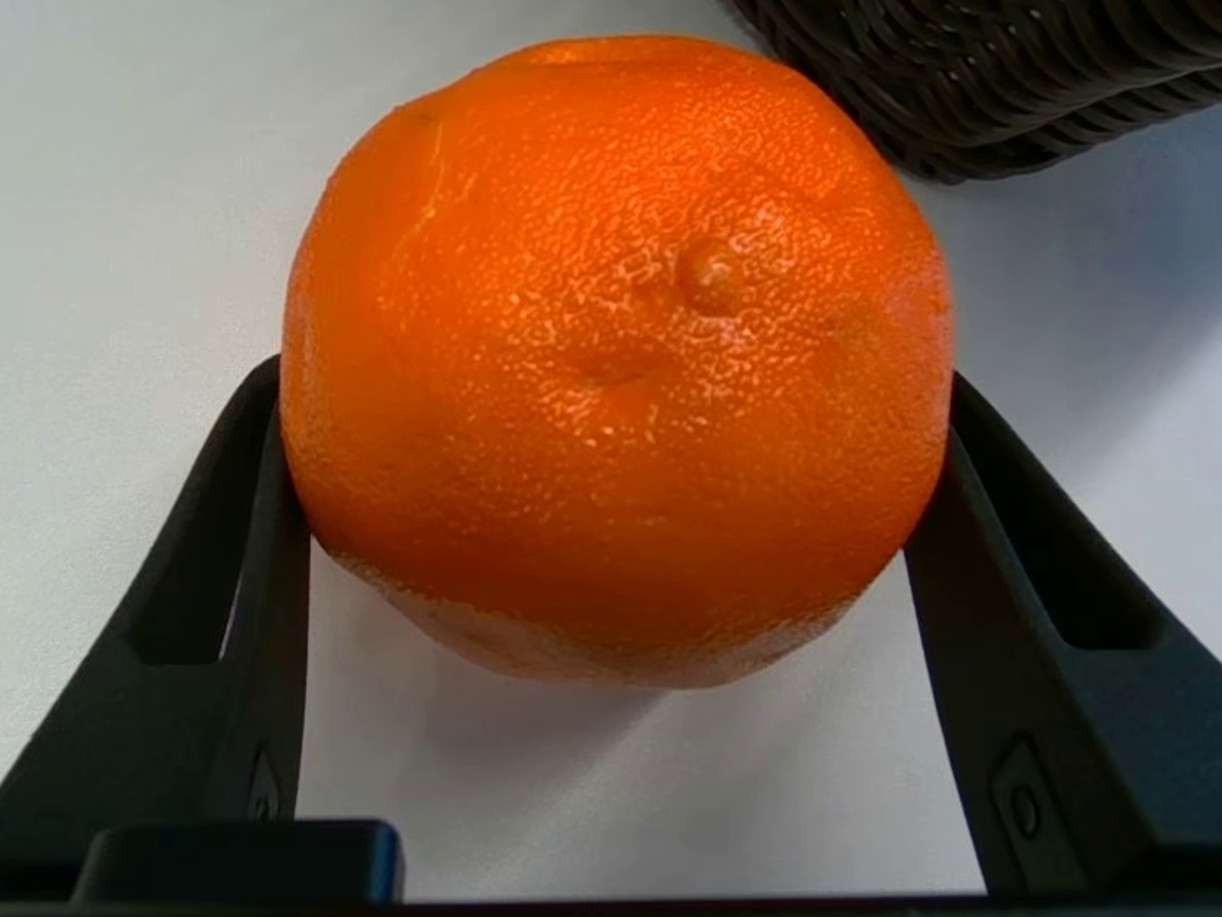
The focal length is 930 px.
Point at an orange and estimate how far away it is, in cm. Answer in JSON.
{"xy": [616, 344], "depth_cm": 7.6}
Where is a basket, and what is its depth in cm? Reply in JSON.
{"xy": [1018, 16], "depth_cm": 13.1}
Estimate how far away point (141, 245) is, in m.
0.154
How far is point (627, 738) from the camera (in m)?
0.142
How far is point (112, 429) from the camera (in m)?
0.143
